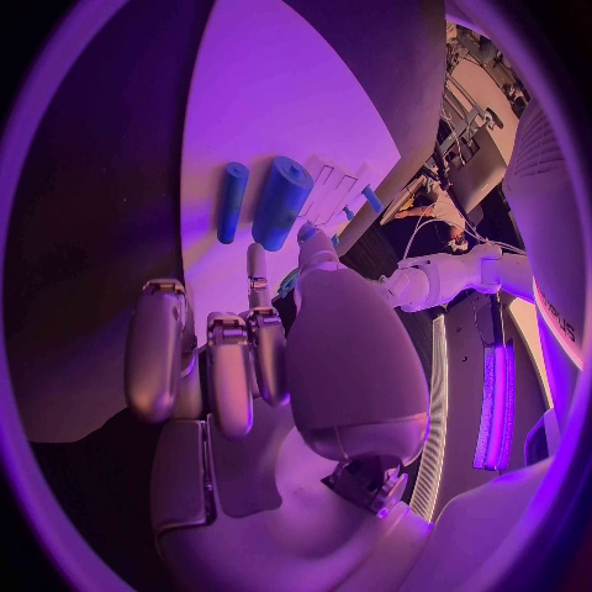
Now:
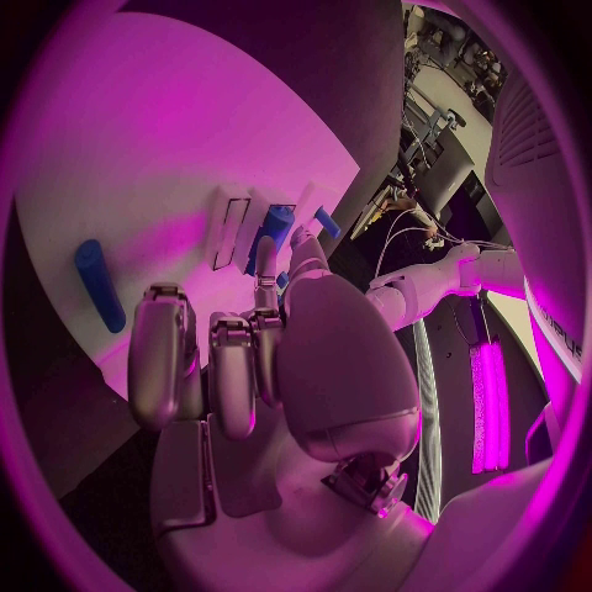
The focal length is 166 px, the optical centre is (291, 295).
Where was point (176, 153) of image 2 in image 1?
[298, 121]
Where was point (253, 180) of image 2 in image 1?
[332, 154]
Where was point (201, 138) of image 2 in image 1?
[314, 116]
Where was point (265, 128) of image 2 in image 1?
[348, 118]
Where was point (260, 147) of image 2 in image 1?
[342, 131]
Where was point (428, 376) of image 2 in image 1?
[441, 377]
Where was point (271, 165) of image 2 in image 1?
[345, 145]
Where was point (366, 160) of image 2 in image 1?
[407, 150]
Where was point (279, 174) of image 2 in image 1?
[347, 152]
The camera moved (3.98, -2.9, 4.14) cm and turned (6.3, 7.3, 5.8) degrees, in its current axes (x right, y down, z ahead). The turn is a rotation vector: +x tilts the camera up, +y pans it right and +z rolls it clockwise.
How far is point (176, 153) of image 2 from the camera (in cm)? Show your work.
Match in image 1: (298, 121)
Lens distortion: too large to triangulate
Depth by eye ≈ 5.8 cm
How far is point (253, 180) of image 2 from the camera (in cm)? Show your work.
Match in image 1: (332, 154)
Lens distortion: too large to triangulate
Depth by eye ≈ 11.3 cm
